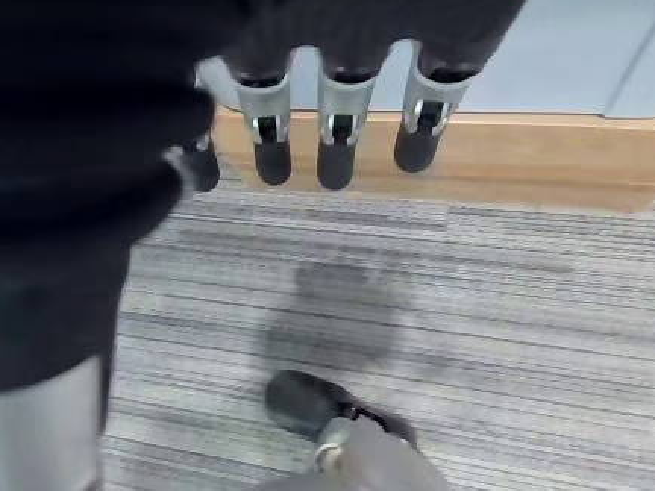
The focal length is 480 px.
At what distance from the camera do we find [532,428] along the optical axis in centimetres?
57.9

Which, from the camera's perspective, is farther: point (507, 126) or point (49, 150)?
point (507, 126)

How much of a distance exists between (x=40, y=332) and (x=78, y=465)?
35mm

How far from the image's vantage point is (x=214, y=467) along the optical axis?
1.845ft

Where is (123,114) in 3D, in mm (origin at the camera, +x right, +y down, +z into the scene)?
(-27, -17, 60)

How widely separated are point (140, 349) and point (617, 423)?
0.564 m

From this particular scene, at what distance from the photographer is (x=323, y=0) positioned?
78 millimetres

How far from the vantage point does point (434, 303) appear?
624 millimetres

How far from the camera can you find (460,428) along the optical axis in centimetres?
58.0

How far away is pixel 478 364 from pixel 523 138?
10.37 inches

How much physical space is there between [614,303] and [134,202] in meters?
0.659

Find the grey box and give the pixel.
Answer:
[654, 14]

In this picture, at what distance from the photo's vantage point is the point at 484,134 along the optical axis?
518mm

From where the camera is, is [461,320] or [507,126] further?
[461,320]

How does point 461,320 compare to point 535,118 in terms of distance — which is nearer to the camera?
point 535,118

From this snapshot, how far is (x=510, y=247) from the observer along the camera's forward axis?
0.641 meters

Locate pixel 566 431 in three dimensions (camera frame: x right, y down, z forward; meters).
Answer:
(0.259, 0.205, 0.576)

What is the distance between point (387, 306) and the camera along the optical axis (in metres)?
0.623
